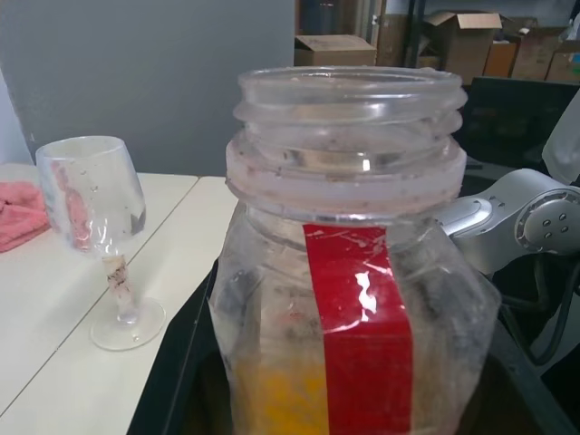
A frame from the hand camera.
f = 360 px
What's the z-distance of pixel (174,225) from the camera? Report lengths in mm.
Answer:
About 493 mm
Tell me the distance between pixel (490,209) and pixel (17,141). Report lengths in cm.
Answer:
About 85.5 cm
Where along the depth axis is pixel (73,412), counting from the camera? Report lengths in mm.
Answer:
About 259 mm
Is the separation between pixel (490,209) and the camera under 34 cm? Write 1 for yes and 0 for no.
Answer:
1
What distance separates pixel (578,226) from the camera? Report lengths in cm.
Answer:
About 25.0 cm
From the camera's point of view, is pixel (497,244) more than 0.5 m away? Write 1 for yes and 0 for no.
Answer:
0
